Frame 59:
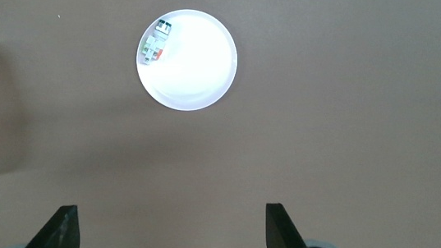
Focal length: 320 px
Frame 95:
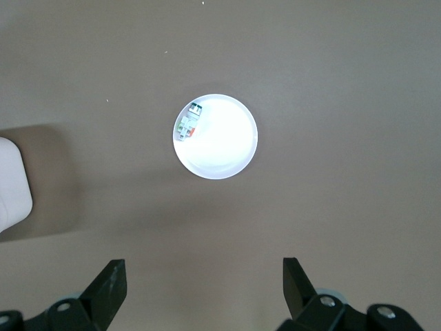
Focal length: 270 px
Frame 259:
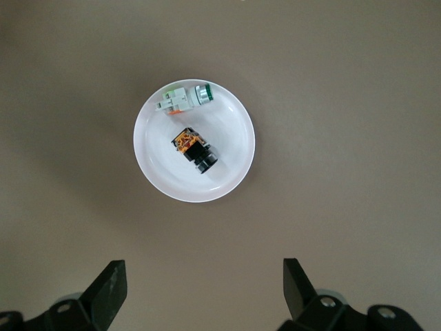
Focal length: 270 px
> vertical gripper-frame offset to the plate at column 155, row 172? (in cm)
Looks like 2.0 centimeters up.
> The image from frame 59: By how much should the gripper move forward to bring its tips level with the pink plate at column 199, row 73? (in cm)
About 44.4 centimeters.
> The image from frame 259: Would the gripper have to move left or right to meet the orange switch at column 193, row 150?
My answer: left.
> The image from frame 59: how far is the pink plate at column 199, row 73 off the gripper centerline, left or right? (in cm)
That's 2.8 centimeters to the right.
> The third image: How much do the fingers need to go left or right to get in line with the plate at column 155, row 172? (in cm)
9.3 centimeters to the left, approximately.
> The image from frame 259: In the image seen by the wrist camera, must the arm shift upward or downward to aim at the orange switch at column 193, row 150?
The gripper should go up.
